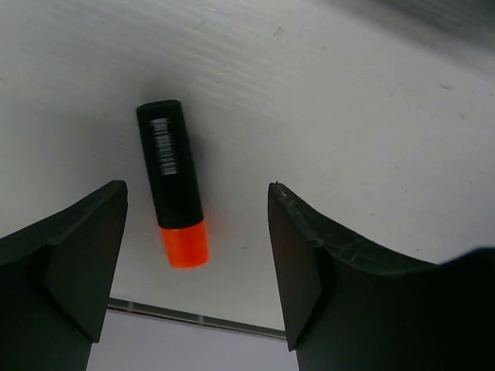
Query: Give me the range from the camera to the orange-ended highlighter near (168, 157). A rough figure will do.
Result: The orange-ended highlighter near (168, 157) appears at a camera distance of 20 cm.
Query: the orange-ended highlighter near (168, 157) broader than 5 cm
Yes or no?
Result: No.
